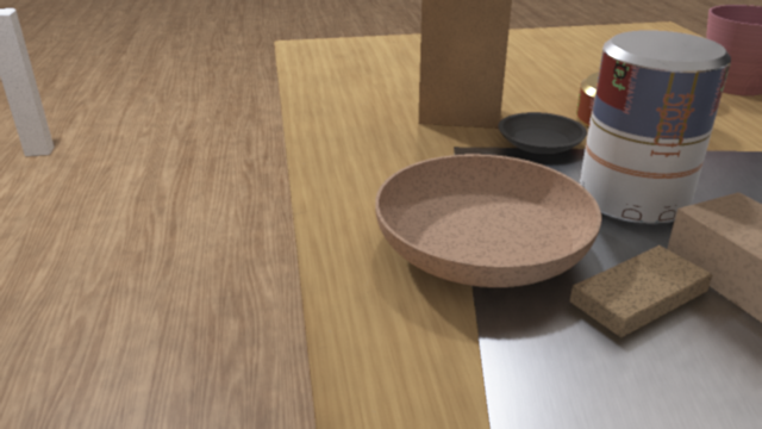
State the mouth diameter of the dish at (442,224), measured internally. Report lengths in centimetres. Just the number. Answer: 13.1
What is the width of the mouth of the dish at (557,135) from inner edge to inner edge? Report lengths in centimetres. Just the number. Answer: 6.4
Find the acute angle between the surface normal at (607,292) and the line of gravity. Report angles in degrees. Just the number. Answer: 0
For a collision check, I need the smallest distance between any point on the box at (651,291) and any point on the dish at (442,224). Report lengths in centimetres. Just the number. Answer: 0.9
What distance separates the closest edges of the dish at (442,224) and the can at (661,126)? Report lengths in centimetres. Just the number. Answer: 1.9
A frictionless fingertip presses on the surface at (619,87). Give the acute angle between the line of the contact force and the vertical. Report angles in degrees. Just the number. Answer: 90
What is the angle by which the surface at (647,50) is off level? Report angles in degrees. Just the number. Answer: 0
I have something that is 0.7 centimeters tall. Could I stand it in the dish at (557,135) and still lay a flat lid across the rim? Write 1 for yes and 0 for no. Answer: 1
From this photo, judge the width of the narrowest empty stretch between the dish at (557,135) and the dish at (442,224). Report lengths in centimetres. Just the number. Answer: 6.4
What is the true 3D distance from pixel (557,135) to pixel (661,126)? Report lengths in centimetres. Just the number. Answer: 16.0
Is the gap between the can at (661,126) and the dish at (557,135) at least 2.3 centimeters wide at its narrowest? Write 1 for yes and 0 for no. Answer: 1
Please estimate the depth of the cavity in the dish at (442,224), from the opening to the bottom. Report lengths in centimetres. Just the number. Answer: 2.2
